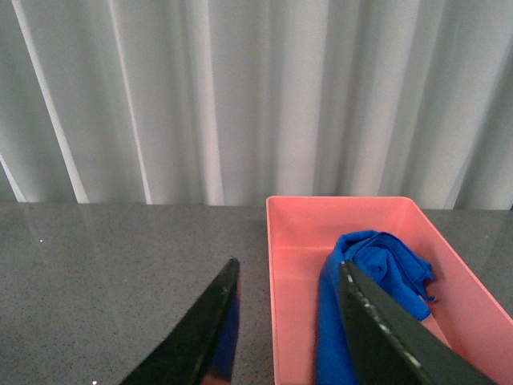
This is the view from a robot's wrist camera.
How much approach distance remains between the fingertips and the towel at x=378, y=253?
I'd say 27.1 cm.

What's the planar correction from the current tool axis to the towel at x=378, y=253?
It's 16.2 cm right and 22.2 cm down.

